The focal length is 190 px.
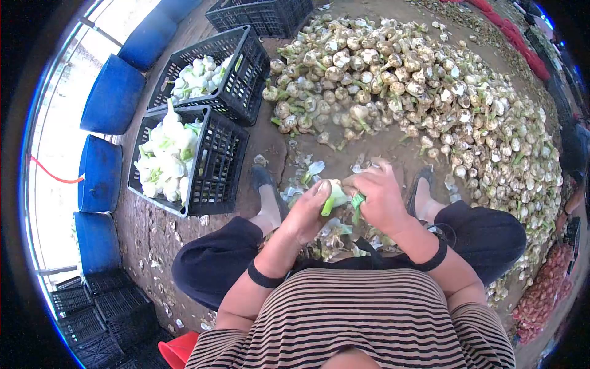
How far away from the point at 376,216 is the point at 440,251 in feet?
0.43

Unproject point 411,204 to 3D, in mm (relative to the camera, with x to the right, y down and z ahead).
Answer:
(344, 56, 590)

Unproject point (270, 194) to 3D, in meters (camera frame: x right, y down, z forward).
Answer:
(-0.138, 0.020, 0.615)

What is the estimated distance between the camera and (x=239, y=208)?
61.0 centimetres

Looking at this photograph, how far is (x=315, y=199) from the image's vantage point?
0.986ft

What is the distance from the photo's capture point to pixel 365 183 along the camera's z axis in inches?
10.56

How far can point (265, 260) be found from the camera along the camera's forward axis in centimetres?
28.5

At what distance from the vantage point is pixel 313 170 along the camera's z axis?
0.68 metres

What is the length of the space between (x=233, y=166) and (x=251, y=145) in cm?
9.5

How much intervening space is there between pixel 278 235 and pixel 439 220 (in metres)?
0.47

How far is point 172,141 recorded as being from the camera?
1.305 ft

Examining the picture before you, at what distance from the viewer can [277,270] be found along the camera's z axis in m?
0.29

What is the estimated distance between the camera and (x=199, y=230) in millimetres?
644

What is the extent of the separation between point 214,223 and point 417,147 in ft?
2.72

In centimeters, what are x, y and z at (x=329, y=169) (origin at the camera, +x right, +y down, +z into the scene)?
(6.6, -7.3, 70.8)

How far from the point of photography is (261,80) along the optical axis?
591 millimetres
